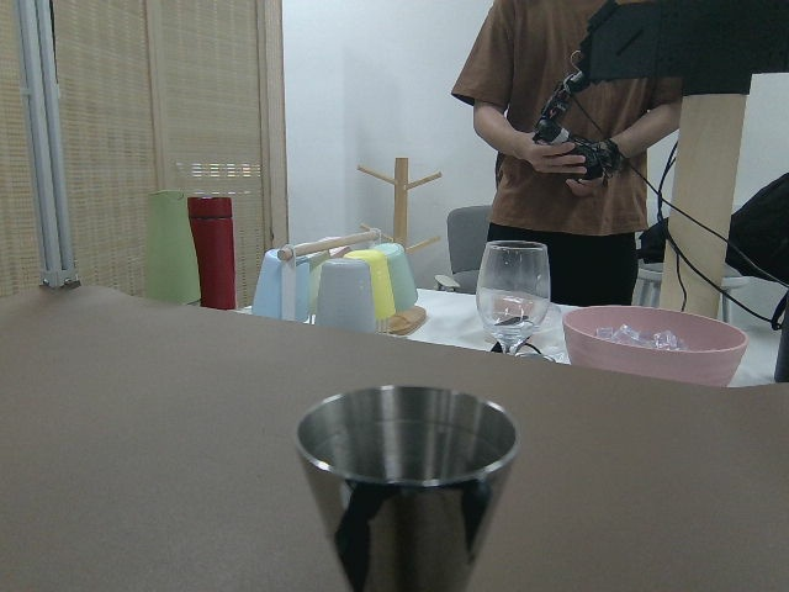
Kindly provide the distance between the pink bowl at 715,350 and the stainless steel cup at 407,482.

Estimated: 56.3 cm.

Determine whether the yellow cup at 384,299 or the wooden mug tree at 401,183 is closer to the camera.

Should be the yellow cup.

